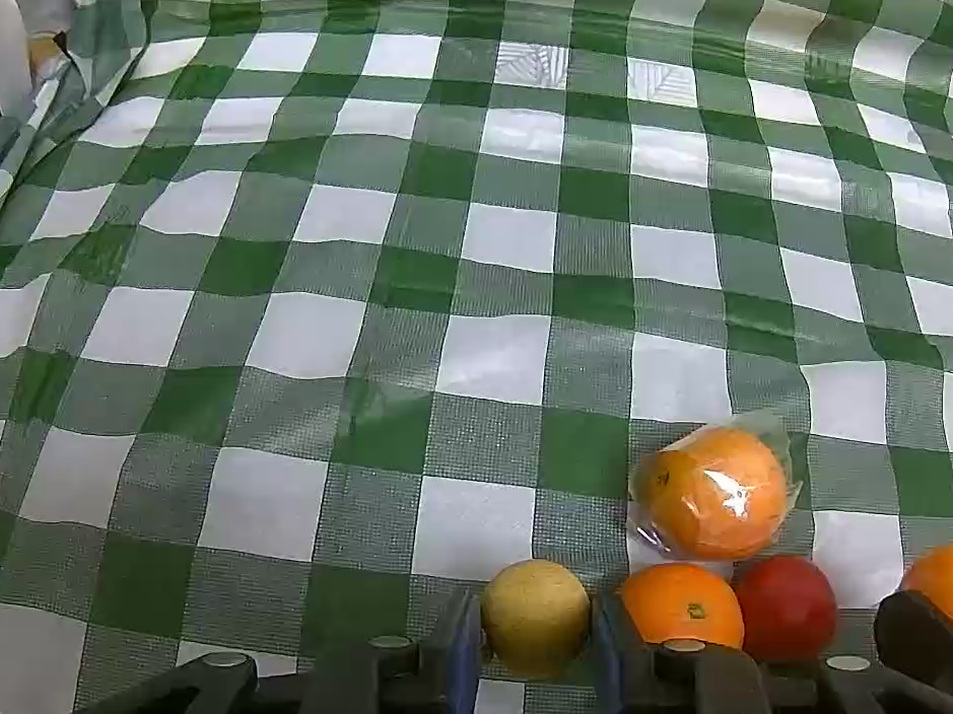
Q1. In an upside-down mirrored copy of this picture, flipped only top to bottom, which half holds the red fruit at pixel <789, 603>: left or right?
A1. right

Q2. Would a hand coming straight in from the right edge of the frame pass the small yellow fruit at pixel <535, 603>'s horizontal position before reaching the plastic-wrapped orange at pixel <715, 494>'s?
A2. no

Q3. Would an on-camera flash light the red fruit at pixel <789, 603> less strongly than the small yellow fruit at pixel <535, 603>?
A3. yes

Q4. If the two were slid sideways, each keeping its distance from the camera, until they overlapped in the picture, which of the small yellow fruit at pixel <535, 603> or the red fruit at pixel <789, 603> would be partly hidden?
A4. the red fruit

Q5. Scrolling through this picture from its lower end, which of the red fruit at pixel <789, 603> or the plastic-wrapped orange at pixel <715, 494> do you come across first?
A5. the red fruit

